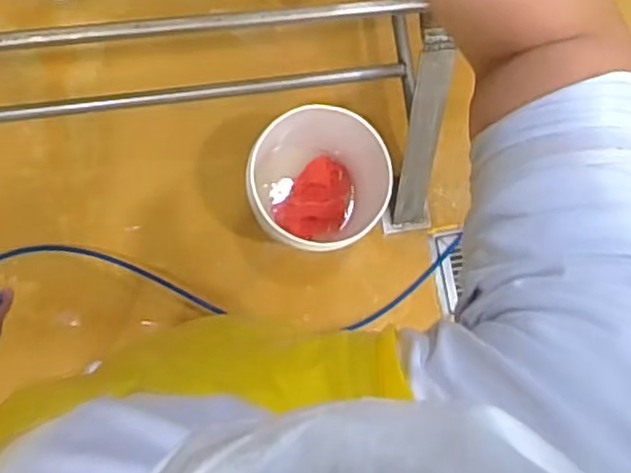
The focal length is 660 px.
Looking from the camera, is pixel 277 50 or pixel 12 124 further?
pixel 277 50

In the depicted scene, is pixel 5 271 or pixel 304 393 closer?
pixel 304 393

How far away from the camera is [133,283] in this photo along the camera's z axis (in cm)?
150.2

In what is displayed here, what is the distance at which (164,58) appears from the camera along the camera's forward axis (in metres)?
1.591

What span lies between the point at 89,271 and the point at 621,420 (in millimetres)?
1390

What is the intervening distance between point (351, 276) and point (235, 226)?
0.977ft

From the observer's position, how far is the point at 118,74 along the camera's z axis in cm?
156.6

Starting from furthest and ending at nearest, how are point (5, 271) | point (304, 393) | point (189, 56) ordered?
1. point (189, 56)
2. point (5, 271)
3. point (304, 393)

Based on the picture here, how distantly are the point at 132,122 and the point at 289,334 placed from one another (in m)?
0.612

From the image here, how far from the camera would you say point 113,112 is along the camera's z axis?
1530 mm

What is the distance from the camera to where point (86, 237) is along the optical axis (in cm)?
151.9

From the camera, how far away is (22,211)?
150.3 centimetres

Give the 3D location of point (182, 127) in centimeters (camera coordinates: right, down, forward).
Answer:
(-30.9, -25.4, 154.5)

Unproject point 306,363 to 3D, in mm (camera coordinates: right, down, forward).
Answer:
(-4, 60, 317)

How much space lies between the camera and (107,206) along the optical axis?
5.030 ft

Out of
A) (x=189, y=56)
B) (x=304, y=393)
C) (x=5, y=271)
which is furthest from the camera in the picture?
(x=189, y=56)

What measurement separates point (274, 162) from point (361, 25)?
1.473 feet

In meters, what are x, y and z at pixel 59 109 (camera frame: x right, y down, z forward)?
(-0.596, -0.296, 1.545)

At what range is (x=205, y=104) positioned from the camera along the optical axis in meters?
1.545

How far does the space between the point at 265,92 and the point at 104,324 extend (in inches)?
25.12

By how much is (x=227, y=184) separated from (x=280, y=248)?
19.4cm

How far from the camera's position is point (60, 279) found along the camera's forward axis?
146.8cm

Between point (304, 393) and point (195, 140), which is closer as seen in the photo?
point (304, 393)
